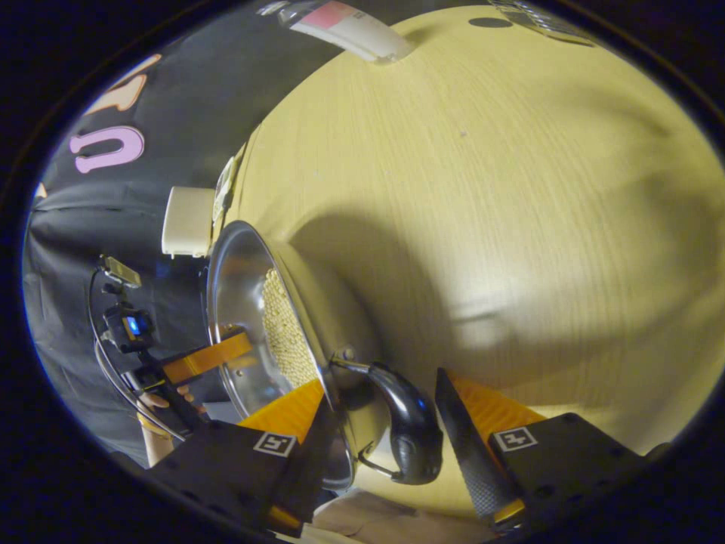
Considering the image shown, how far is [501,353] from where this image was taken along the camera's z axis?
0.395ft

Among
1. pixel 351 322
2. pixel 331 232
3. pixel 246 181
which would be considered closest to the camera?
pixel 351 322

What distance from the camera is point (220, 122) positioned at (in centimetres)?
38.8

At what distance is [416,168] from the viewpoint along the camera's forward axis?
163 mm

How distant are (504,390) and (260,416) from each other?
0.139 metres

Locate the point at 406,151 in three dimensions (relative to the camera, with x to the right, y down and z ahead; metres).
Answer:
(0.033, -0.109, 0.169)

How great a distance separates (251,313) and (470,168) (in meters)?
0.299

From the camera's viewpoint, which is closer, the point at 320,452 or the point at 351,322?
the point at 320,452

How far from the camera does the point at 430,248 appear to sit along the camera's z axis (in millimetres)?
156

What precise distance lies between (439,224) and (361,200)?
3.11 inches

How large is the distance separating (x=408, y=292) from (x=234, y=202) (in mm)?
486

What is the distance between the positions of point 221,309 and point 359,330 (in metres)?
0.236

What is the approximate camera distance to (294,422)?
7.7 centimetres

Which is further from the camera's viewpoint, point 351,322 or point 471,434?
point 351,322

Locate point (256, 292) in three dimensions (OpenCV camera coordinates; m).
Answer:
(-0.133, 0.027, 0.282)

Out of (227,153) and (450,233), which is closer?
(450,233)

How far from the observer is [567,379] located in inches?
3.48

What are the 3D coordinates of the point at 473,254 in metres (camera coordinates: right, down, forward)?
(0.067, -0.013, 0.136)

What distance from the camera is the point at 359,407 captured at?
0.350 ft

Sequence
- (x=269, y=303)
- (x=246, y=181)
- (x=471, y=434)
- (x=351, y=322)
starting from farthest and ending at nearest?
1. (x=246, y=181)
2. (x=269, y=303)
3. (x=351, y=322)
4. (x=471, y=434)

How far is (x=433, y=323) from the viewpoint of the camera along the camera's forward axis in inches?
6.06

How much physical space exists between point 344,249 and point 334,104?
0.224 metres

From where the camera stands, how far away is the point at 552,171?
98 mm
